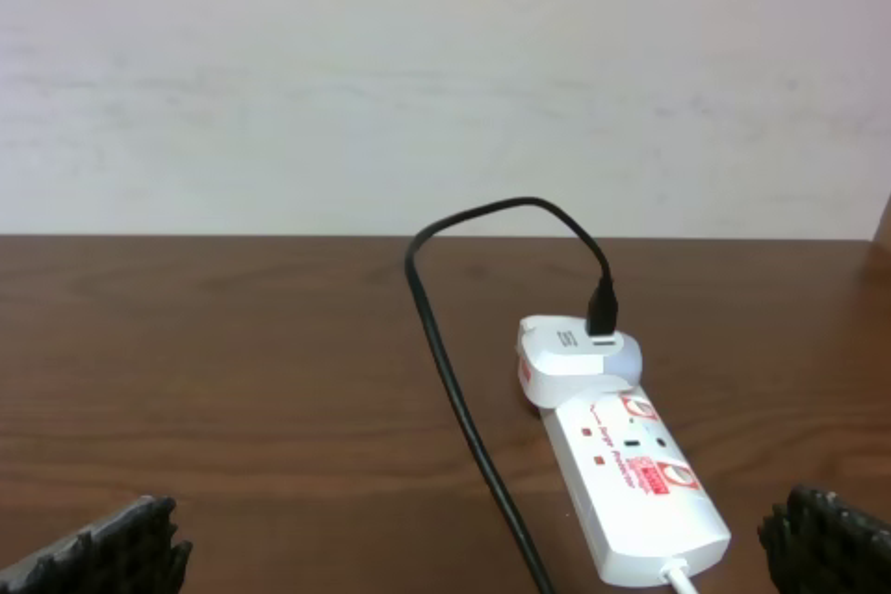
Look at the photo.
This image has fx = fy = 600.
Moving straight along its axis, the tool tip reaches the level of the white adapter at column 576, row 349 after 0.243 m.
The off-center distance of the white adapter at column 576, row 349 from the gripper centerline is 0.067 m to the right.
